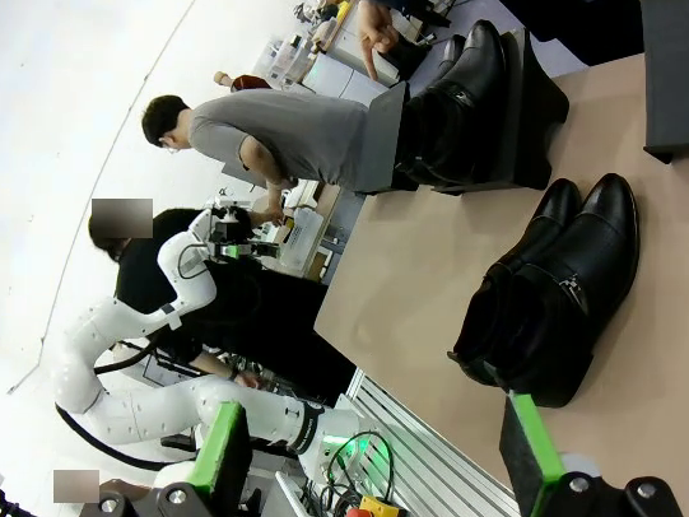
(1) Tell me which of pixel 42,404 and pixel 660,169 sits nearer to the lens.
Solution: pixel 660,169
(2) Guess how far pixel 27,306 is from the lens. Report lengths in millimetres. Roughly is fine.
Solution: 3399
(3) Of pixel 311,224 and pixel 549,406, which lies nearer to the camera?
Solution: pixel 549,406
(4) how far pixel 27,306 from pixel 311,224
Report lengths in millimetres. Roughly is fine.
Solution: 2908
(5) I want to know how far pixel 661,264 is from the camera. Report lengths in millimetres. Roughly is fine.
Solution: 389
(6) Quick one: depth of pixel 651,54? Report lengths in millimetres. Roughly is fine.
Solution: 379
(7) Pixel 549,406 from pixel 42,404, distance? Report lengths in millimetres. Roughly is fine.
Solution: 3925
